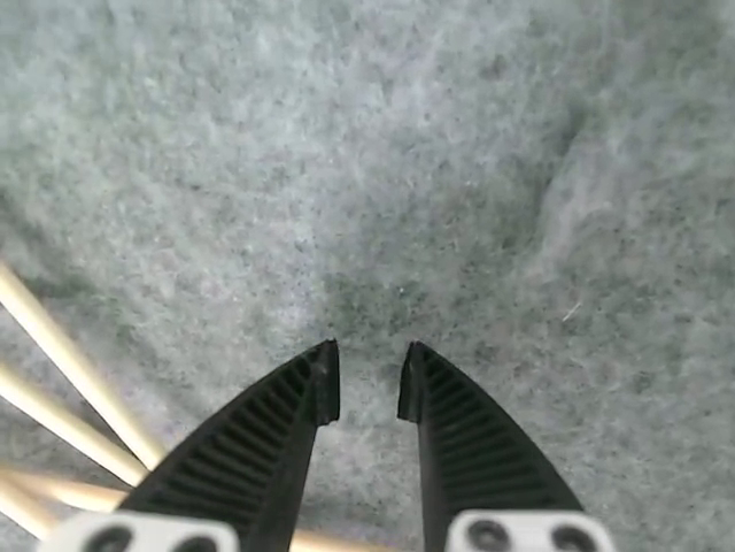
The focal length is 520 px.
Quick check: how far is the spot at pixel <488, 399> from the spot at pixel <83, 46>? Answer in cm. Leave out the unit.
11.5
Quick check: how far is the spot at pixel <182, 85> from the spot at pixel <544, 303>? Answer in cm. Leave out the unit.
9.7
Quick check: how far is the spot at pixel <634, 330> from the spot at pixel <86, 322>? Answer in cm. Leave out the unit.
13.3
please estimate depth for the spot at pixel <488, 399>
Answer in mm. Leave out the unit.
104
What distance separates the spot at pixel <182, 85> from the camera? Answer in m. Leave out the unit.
0.115
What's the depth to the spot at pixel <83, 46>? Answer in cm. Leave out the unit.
11.3
